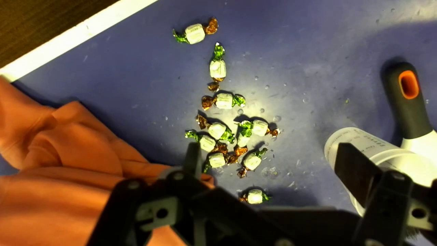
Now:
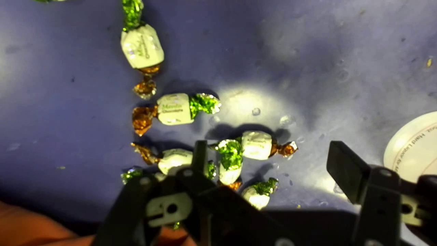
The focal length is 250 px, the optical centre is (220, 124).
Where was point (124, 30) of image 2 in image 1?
[213, 60]
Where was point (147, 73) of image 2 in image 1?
[217, 81]
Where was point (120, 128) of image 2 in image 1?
[192, 106]
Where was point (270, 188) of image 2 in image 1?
[262, 154]
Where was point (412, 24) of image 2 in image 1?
[338, 81]
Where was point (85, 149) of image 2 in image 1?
[171, 114]
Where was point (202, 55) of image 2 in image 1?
[242, 78]
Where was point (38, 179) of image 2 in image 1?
[138, 127]
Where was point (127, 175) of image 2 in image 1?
[188, 133]
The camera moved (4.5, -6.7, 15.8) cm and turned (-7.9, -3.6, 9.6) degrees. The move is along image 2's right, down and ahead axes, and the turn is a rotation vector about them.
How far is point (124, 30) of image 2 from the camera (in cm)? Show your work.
In image 1: (213, 60)
Lens distortion: small
With the camera's turn undone = (213, 60) rotated by (7.9, 3.6, -9.6) degrees = (215, 23)
Shift in x = 215 - 124 = 91 px
Pixels from centre = 215 - 220 = -5 px
Depth = (focal length * move right - pixels from centre * move ahead) / shift = (250 * 4.5 - (-5) * 15.8) / 91 = (1125 - (-79)) / 91 = 1204 / 91 = 13.2 cm
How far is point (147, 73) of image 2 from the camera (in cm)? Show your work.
In image 1: (217, 81)
Lens distortion: small
With the camera's turn undone = (217, 81) rotated by (7.9, 3.6, -9.6) degrees = (223, 44)
Shift in x = 223 - 147 = 76 px
Pixels from centre = 223 - 220 = 3 px
Depth = (focal length * move right - pixels from centre * move ahead) / shift = (250 * 4.5 - 3 * 15.8) / 76 = (1125 - 47.4) / 76 = 1077.6 / 76 = 14.2 cm
